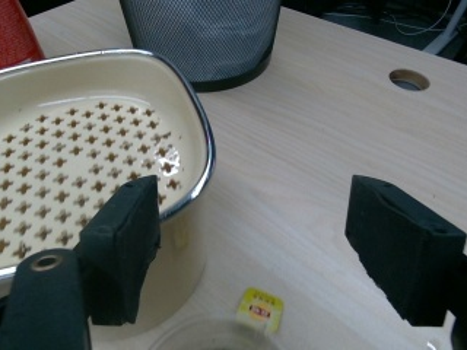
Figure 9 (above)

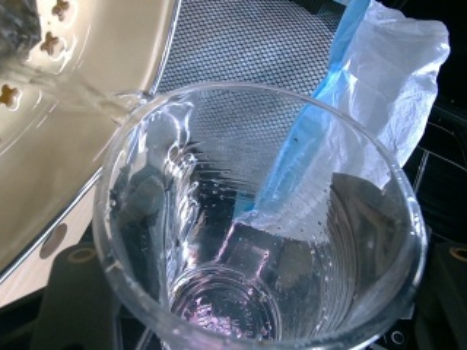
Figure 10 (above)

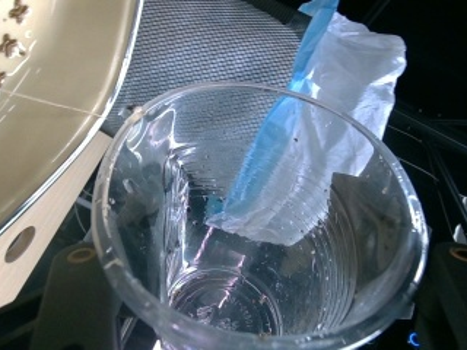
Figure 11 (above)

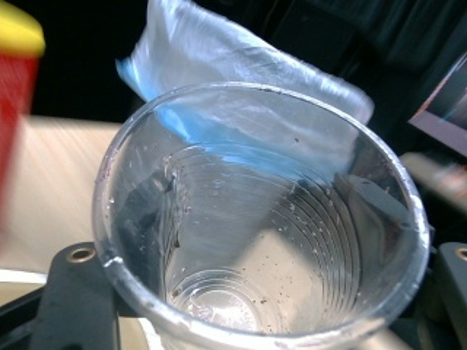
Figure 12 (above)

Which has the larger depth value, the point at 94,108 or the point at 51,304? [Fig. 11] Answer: the point at 94,108
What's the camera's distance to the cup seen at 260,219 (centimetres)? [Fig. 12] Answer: around 17.5 centimetres
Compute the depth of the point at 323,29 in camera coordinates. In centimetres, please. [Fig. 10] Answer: around 25.4 centimetres
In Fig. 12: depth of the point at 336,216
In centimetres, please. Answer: around 13.6 centimetres
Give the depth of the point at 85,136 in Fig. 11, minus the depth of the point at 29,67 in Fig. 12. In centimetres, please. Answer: -10.3 centimetres
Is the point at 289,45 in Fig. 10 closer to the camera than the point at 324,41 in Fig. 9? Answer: yes
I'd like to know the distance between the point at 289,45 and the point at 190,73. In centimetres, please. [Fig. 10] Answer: around 8.2 centimetres
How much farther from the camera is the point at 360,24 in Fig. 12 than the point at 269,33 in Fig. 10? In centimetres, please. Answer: 131.2 centimetres
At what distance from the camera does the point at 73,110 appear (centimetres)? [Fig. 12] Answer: around 132.3 centimetres
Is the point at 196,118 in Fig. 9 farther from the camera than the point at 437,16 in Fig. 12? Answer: no
